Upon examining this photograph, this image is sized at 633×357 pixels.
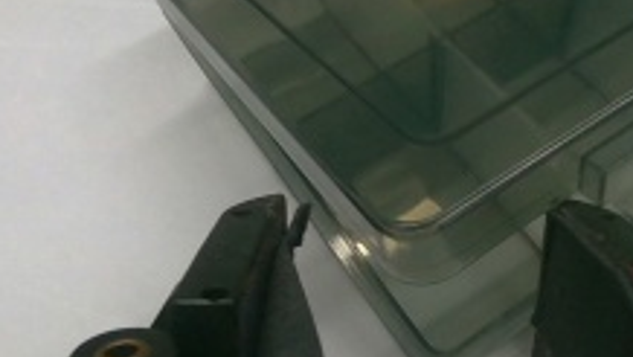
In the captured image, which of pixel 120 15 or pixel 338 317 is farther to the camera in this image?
pixel 120 15

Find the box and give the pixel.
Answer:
[495, 59]

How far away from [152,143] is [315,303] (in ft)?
0.249

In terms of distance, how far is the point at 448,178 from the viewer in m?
0.134

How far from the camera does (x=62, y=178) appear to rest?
0.662 feet

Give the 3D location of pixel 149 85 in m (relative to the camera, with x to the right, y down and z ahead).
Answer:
(-0.055, -0.030, 0.216)

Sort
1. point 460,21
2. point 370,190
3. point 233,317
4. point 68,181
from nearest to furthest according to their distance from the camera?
point 233,317, point 370,190, point 460,21, point 68,181

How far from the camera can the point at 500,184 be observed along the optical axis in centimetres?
13.1

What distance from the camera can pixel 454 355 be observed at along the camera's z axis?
119 millimetres

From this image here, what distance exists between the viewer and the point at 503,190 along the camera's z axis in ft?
0.426

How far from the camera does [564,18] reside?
0.593 feet

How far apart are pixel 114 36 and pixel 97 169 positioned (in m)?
0.055

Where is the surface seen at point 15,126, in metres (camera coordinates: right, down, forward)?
(-0.098, -0.017, 0.215)

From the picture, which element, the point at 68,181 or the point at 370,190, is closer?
the point at 370,190

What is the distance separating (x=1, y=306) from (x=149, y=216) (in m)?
0.048

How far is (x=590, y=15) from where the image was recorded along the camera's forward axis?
6.79 inches

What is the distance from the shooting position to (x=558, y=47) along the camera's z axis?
19.0cm
